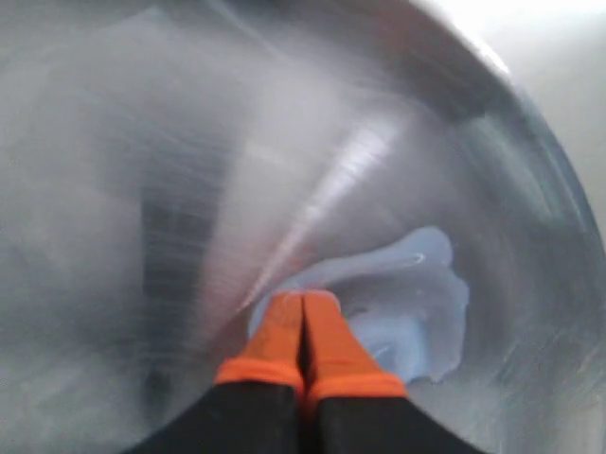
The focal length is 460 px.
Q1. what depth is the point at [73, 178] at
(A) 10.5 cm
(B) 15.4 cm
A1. (A) 10.5 cm

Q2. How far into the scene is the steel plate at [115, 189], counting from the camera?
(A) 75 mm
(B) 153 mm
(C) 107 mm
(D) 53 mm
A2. (C) 107 mm

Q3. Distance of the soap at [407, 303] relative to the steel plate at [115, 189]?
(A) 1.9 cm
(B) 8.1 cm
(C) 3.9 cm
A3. (B) 8.1 cm

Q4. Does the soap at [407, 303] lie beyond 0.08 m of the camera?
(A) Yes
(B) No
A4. (A) Yes

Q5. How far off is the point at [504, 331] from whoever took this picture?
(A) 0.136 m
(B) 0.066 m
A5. (A) 0.136 m

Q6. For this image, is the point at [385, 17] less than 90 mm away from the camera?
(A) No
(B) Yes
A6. (A) No

